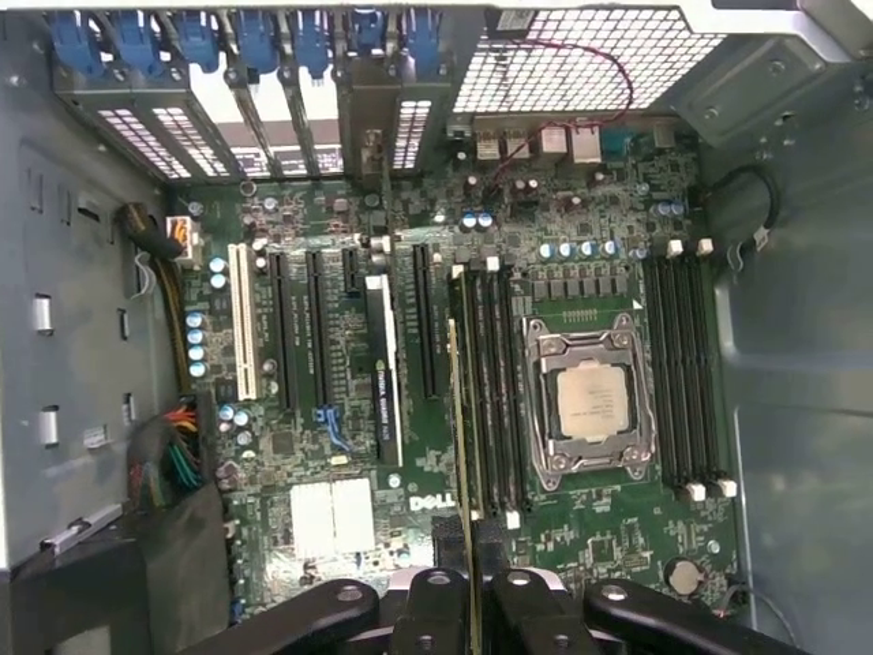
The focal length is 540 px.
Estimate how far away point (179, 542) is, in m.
0.22
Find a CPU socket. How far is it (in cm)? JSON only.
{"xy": [589, 401], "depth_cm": 32.1}
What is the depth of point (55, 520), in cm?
17.8
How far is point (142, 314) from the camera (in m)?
0.27
